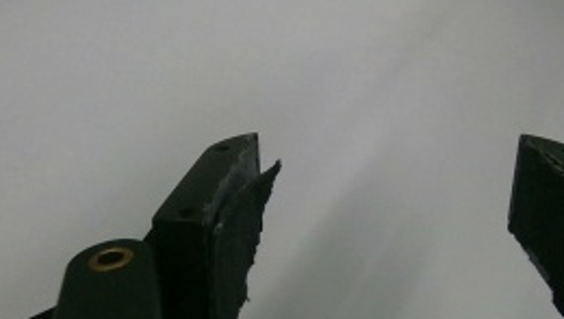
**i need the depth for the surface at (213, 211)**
Around 78 millimeters.

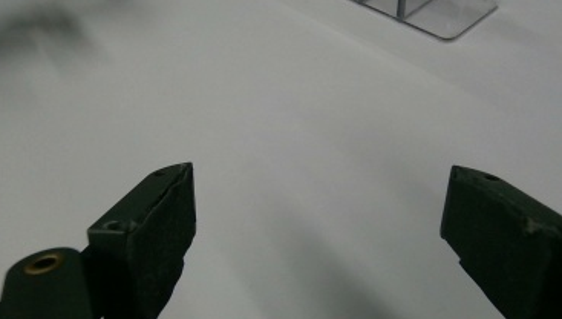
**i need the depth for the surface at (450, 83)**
Around 204 millimeters.

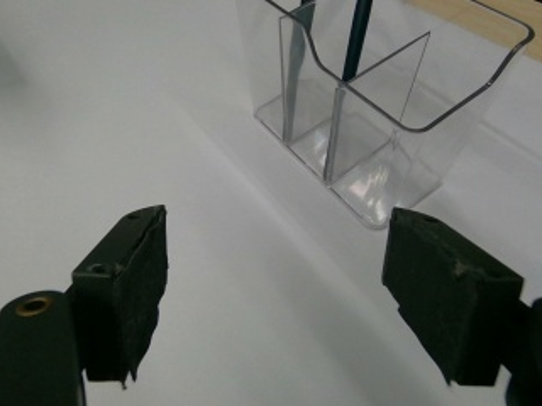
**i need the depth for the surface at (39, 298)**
Around 64 millimeters.

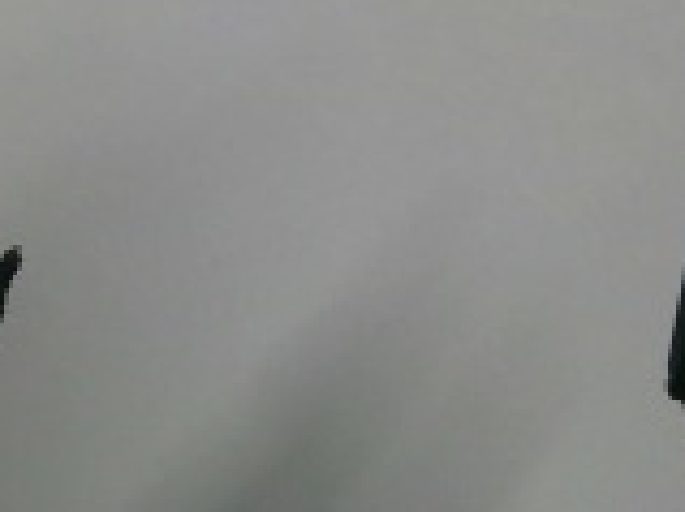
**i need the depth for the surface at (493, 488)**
Around 180 millimeters.

